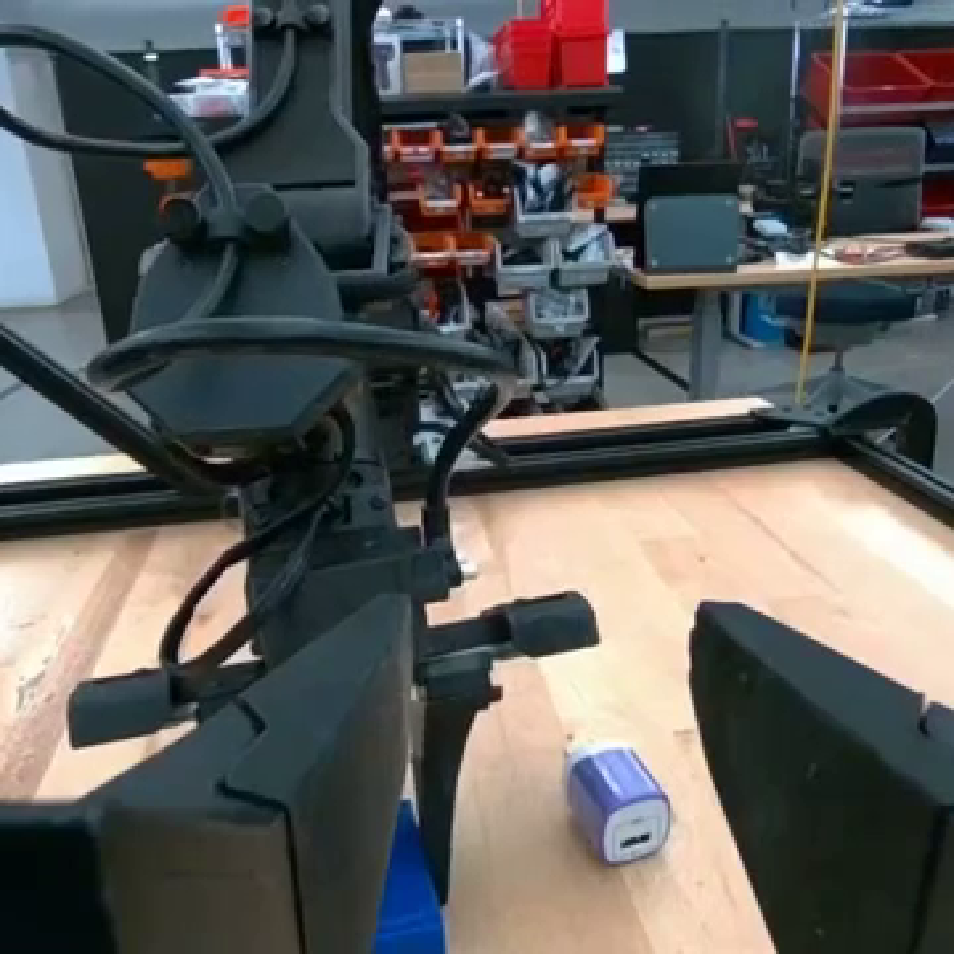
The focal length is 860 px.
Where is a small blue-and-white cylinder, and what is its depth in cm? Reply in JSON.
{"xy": [616, 801], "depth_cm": 31.0}
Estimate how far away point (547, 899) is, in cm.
30.5
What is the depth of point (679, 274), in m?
2.203
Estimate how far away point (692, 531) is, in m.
0.588
